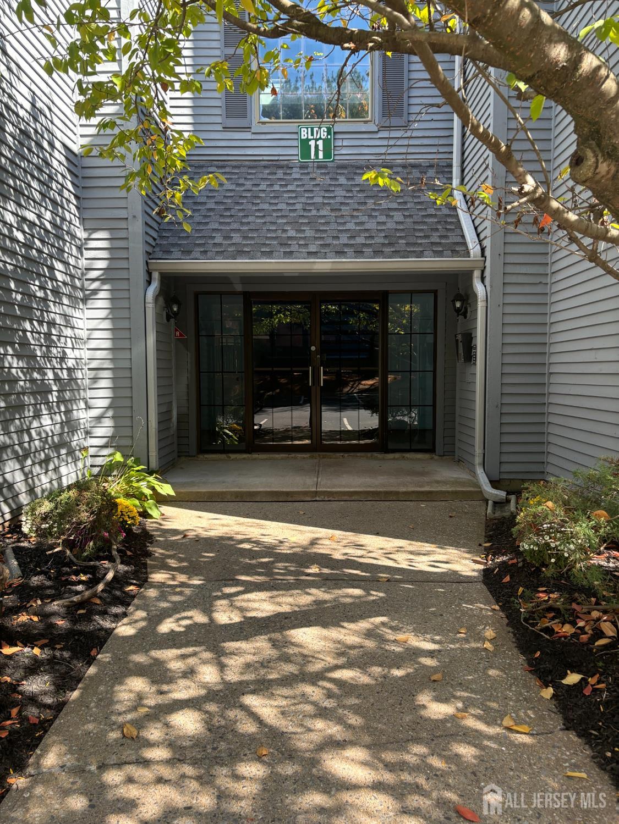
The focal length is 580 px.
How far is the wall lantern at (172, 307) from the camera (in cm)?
707.0
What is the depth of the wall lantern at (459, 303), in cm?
689.5
